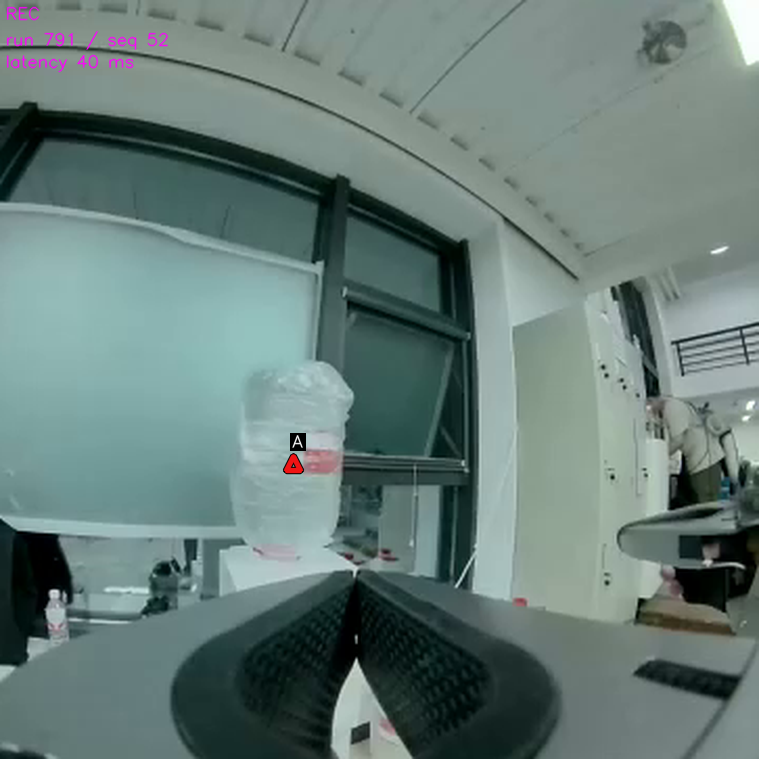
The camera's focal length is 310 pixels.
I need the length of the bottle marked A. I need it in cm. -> 43.4 cm
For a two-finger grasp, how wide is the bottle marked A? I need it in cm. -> 23.3 cm
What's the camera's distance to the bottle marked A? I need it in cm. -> 66.4 cm
